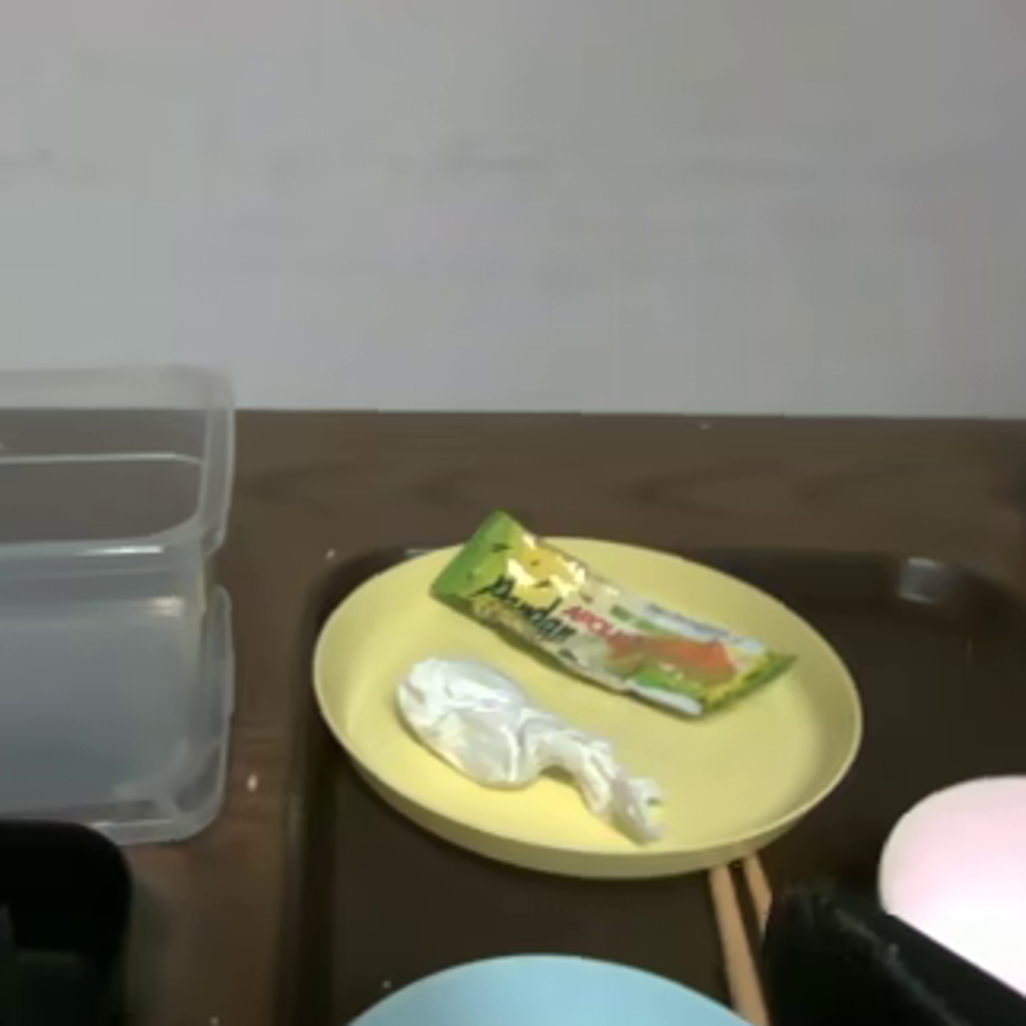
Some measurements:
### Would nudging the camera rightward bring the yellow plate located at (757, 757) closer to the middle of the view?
yes

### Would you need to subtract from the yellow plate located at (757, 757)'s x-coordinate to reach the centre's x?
yes

